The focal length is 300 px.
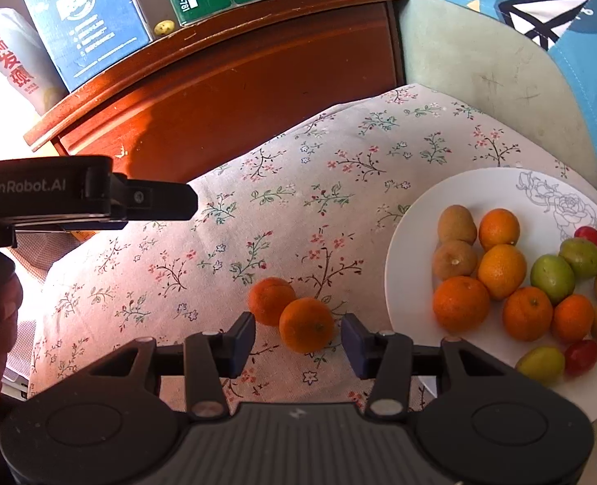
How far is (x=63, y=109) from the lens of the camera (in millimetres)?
222

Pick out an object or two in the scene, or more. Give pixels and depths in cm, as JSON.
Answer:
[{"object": "white plate", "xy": [415, 253], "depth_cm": 18.9}, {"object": "floral cloth", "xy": [260, 201], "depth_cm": 28.8}]

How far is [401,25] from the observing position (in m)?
0.318

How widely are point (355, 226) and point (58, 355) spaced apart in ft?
1.022

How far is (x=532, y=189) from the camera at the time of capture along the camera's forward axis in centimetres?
18.8

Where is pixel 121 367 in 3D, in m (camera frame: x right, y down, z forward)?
(-0.050, 0.035, 0.070)

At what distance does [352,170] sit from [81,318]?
0.311 metres

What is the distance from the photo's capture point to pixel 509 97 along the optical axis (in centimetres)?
23.2

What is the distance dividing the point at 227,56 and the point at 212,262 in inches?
8.58

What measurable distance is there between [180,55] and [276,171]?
16.2cm

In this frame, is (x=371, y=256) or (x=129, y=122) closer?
(x=371, y=256)

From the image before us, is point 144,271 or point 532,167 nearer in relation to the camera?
point 532,167

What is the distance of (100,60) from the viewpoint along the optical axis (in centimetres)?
28.0

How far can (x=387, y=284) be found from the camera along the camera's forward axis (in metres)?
0.177

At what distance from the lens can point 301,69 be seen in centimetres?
31.8

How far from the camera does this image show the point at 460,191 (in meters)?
0.209

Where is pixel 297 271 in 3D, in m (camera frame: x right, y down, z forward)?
(-0.001, 0.021, 0.222)

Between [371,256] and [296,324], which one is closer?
[296,324]
